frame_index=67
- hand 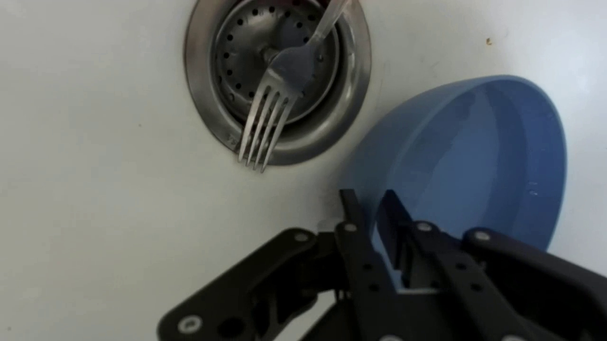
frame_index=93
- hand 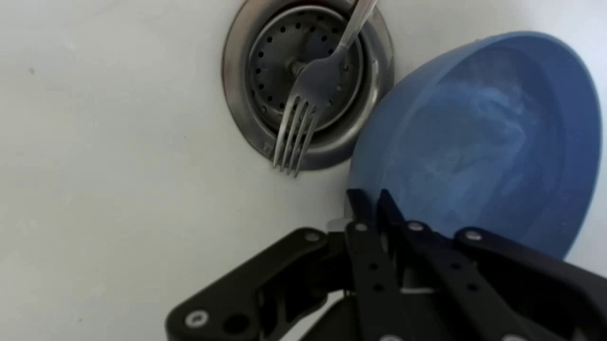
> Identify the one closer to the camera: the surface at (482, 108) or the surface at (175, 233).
The surface at (175, 233)
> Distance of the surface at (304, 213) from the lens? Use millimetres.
220 millimetres
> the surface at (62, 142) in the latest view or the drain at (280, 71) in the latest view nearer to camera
The surface at (62, 142) in the latest view
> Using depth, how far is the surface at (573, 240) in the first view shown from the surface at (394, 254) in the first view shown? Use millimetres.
260 millimetres
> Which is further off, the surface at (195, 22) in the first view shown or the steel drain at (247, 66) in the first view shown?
The steel drain at (247, 66) in the first view shown
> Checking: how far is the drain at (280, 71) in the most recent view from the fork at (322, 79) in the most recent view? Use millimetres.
27 millimetres
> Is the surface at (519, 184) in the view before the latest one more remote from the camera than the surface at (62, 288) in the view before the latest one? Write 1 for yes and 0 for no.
1
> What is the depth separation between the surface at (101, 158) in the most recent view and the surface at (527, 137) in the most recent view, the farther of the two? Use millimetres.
67 millimetres
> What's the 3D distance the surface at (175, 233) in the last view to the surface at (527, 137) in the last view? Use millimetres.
226 millimetres
